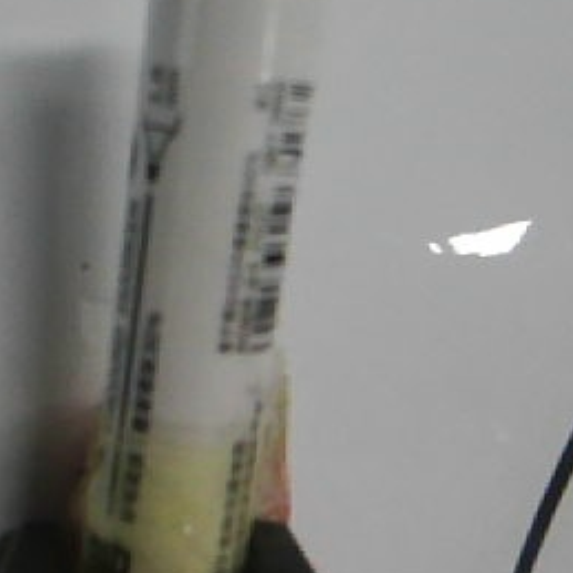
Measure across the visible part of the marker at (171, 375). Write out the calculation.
Real size ≈ 1.6 cm
Opposite edges: (112, 367), (280, 390)
Size in the image = sqrt((280 - 112)^2 + (390 - 367)^2) = 170 px
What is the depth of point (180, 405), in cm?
9.8
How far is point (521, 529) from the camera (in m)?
0.154
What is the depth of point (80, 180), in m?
0.119
